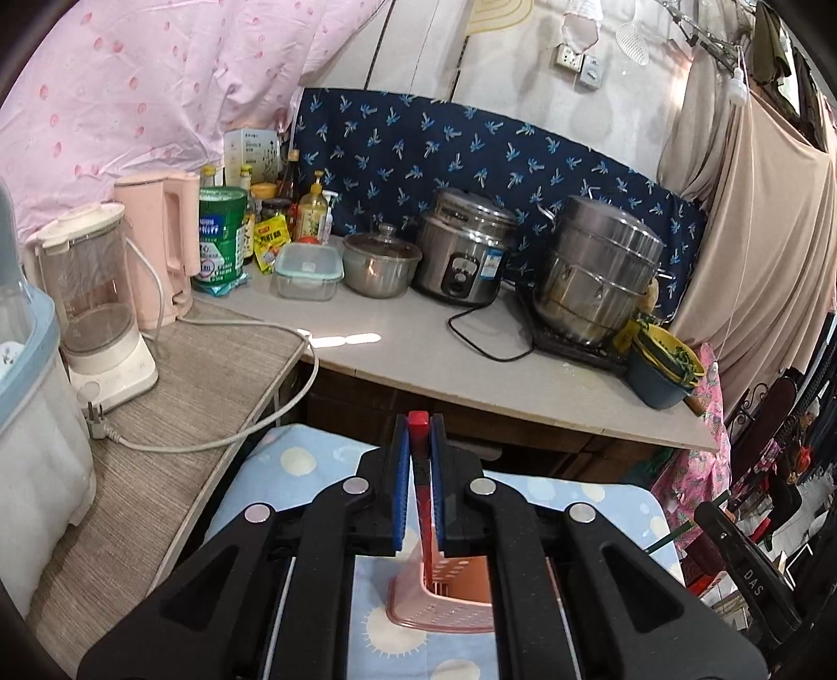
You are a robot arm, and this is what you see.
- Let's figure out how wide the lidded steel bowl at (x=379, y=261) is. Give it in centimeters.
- Just about 17.0 centimeters.
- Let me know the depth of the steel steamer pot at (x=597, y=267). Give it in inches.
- About 24.1 inches.
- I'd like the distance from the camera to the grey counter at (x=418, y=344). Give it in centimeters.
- Somewhere near 61.5 centimeters.
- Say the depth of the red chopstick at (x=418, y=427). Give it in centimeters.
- Roughly 10.8 centimeters.
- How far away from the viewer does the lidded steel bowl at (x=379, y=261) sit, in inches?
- It's 26.3 inches away.
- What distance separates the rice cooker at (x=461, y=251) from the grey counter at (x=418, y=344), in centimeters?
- Straight line: 25.1 centimeters.
